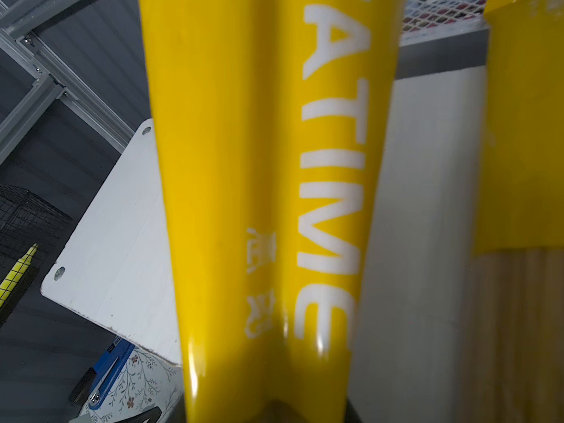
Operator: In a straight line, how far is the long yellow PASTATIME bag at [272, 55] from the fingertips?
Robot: About 90 mm from the long yellow PASTATIME bag at [272, 55].
